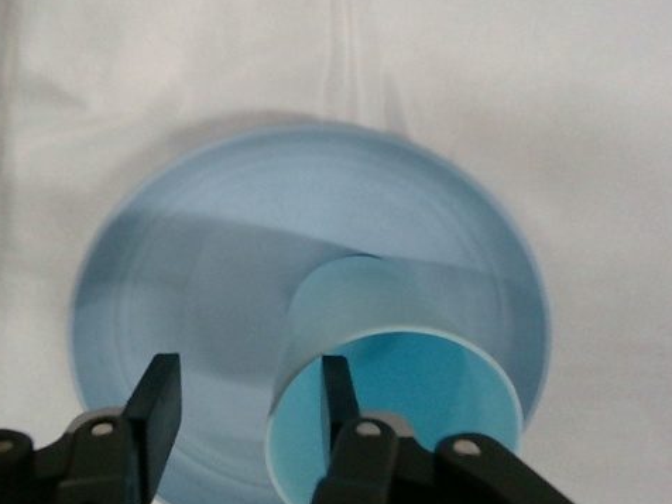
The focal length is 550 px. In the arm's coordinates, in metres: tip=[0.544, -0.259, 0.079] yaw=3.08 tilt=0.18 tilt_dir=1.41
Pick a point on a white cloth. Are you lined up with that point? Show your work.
White cloth: pixel (518, 13)
Where the gripper would land: (261, 298)
Error right in the picture: about 0.101 m
Error up in the picture: about 0.115 m
Picture right, in the arm's axes = (cos(yaw), sin(yaw)) = (cos(3.08), sin(3.08)) = (-0.998, 0.062)
Picture up, in the arm's axes = (-sin(yaw), cos(yaw)) = (-0.062, -0.998)
Move = error right * picture right + error up * picture up = 0.101 * (-0.998, 0.062) + 0.115 * (-0.062, -0.998) = (-0.108, -0.109) m
Target = tip + move = (0.544, -0.259) + (-0.108, -0.109) = (0.436, -0.368) m
Length of the move = sqrt((-0.108)^2 + (-0.109)^2) = 0.153 m
Lined up (within 0.02 m)? 0.153 >= 0.02, so no
